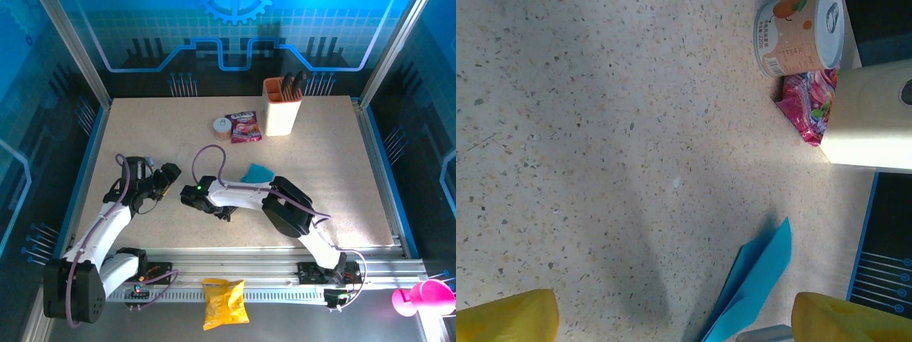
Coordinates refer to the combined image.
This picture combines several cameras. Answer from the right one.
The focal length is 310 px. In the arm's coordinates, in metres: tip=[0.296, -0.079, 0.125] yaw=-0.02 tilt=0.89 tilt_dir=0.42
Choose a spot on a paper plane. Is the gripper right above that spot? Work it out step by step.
Paper plane: at (754, 286)
Spot straight below the gripper: (517, 236)
Offset right in the image ≈ 0.244 m
Offset up in the image ≈ -0.106 m
Image right, in the arm's axes = (cos(yaw), sin(yaw)) = (cos(-0.02), sin(-0.02)) = (1.000, -0.020)
Image up, in the arm's axes = (-sin(yaw), cos(yaw)) = (0.020, 1.000)
Move = offset right × image right + offset up × image up = 0.244 × (1.000, -0.020) + (-0.106) × (0.020, 1.000) = (0.242, -0.111) m
New position = tip + move = (0.296, -0.079) + (0.242, -0.111) = (0.538, -0.190) m
Length of the move = √(0.242² + (-0.111)²) = 0.266 m
Lined up (within 0.02 m)? 0.266 ≥ 0.02, so no
